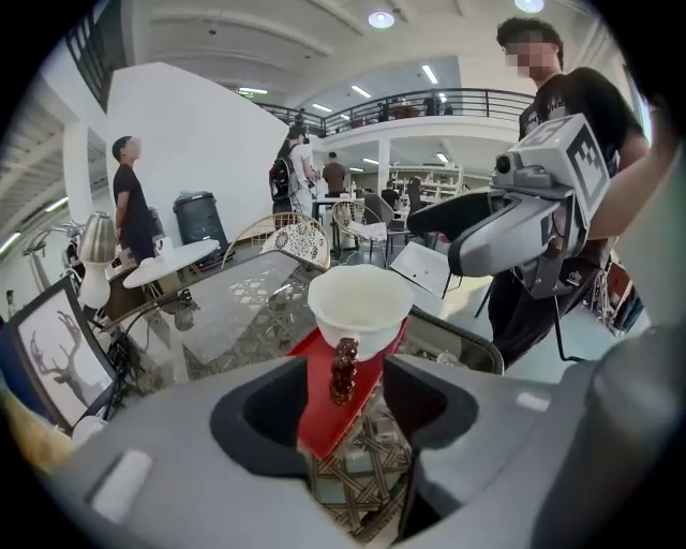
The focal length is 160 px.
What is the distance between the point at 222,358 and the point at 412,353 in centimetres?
27.0

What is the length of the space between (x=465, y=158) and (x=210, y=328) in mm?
6489

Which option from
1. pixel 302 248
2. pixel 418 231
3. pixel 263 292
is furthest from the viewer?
pixel 302 248

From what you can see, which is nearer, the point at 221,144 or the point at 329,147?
the point at 221,144

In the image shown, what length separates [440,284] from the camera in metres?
1.338

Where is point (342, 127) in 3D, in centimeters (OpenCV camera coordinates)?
(-9.4, -493.5, 424.5)

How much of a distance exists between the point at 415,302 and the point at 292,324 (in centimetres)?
117.3

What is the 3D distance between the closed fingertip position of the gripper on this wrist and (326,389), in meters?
0.087

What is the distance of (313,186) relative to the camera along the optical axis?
1550mm

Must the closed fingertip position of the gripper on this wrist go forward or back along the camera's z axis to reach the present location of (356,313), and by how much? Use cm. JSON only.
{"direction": "forward", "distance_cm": 9.7}

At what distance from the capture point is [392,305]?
0.176m

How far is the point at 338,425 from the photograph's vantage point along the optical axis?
122mm

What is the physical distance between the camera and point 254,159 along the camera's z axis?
2.423 metres

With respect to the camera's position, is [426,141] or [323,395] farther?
[426,141]

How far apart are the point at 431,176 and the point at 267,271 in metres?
4.267

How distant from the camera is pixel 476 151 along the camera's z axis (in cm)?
297.5

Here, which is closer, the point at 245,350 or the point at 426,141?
the point at 245,350

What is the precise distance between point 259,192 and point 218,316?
11.031 ft

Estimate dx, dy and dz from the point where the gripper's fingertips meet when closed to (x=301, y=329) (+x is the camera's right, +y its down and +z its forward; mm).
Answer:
(-77, 33, 136)

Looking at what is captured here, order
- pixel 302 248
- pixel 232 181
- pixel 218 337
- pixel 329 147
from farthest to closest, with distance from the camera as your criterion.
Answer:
pixel 329 147 > pixel 232 181 > pixel 302 248 > pixel 218 337

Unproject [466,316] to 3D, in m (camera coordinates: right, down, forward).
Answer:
(0.938, 0.320, 1.058)

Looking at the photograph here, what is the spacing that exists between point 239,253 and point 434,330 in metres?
2.868

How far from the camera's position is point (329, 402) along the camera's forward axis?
0.463ft

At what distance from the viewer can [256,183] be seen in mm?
2651

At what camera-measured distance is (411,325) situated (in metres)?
0.241

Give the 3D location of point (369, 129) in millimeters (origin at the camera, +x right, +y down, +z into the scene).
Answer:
(631, -3868, 3378)

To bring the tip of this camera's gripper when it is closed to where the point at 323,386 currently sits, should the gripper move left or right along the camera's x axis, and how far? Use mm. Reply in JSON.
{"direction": "left", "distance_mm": 32}
